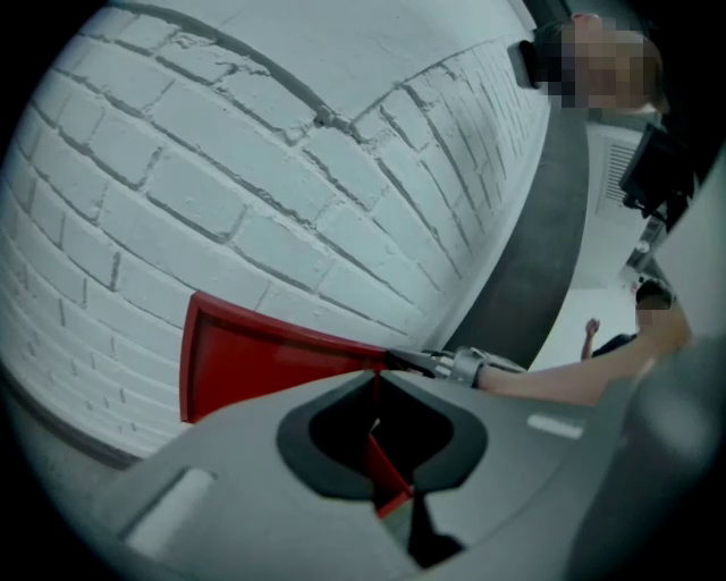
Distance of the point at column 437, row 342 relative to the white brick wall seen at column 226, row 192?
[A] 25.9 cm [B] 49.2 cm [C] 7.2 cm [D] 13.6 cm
[B] 49.2 cm
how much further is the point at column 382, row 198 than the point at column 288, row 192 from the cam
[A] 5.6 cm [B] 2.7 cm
[A] 5.6 cm
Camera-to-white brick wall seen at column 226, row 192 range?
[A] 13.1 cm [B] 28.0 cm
[A] 13.1 cm
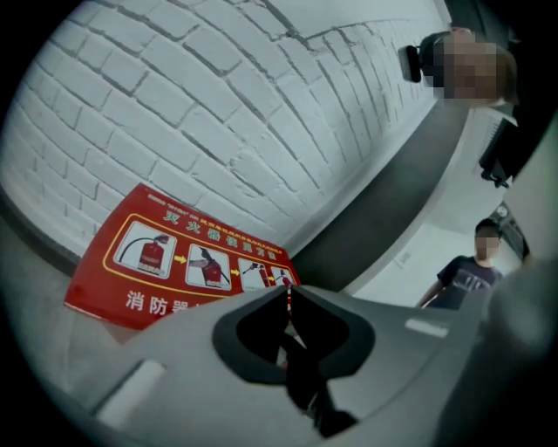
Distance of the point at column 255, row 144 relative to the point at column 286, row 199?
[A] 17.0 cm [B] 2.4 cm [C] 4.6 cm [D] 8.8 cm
[A] 17.0 cm
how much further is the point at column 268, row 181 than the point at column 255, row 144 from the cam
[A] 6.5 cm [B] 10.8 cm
[A] 6.5 cm
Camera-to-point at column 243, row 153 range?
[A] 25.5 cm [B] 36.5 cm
[A] 25.5 cm
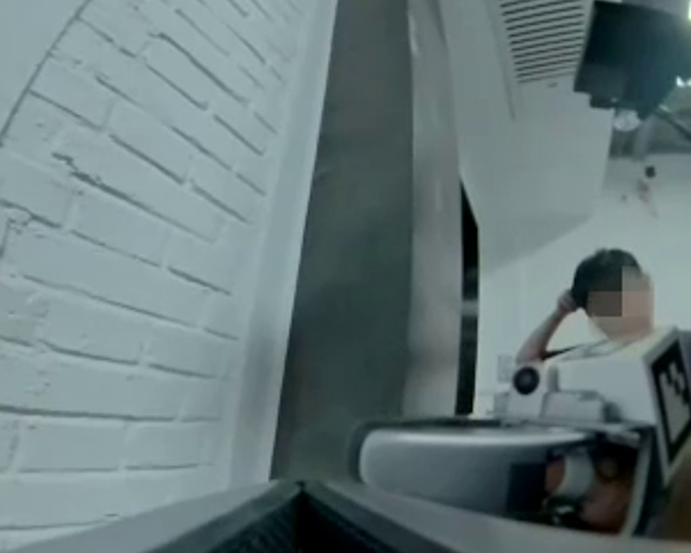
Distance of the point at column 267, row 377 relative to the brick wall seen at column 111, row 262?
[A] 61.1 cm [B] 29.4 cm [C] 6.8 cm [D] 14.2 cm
[B] 29.4 cm
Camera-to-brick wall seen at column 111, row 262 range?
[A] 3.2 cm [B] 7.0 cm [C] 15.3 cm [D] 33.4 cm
[D] 33.4 cm
